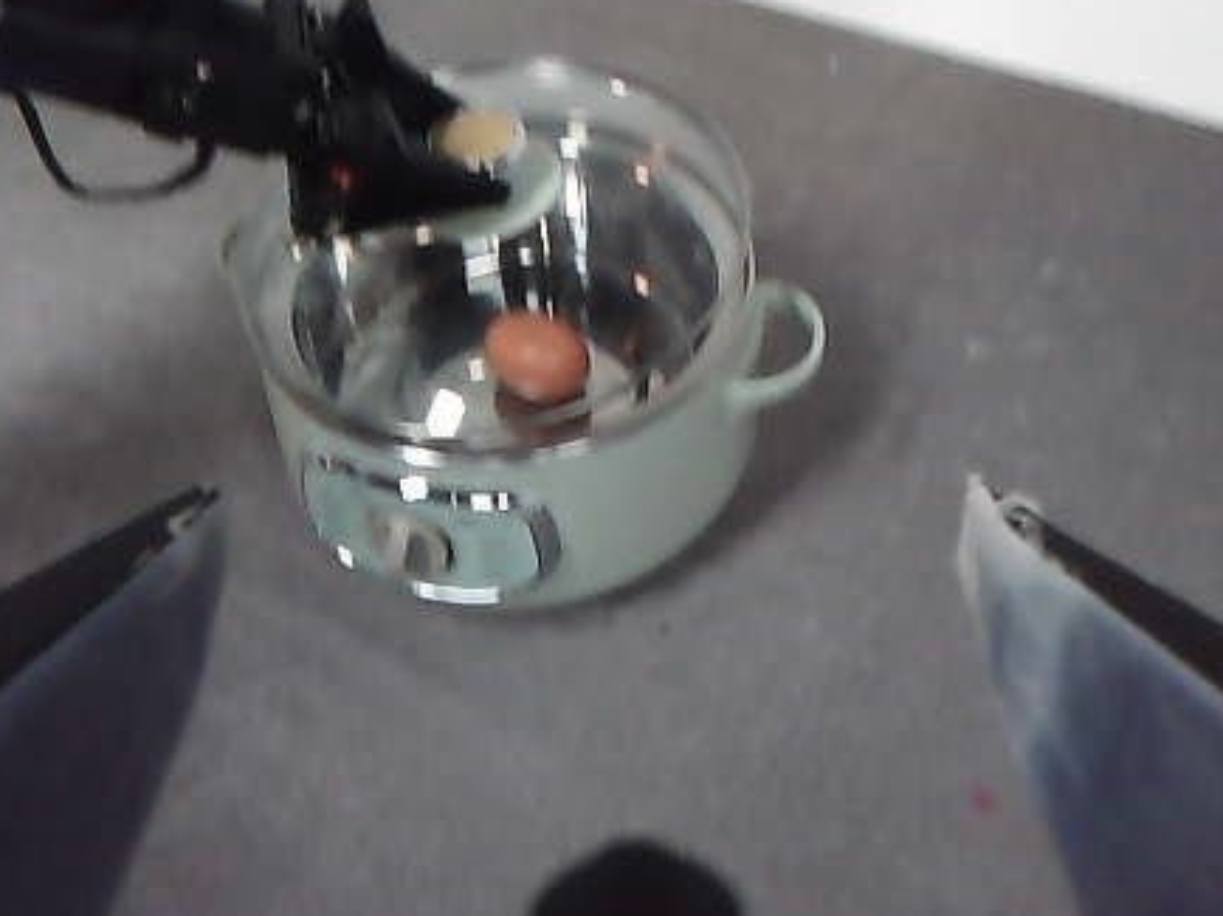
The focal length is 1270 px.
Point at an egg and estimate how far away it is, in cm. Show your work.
Location: (536, 356)
Endpoints: (486, 357), (590, 357)
Size in the image = 590 − 486 = 104 px
Physical size ≈ 5.2 cm
Distance = focal length × physical size ÷ size in the image = 1270 × 5.2 ÷ 104 = 63.5 cm
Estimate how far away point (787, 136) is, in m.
0.866
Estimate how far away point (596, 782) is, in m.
0.559
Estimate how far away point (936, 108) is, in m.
0.882
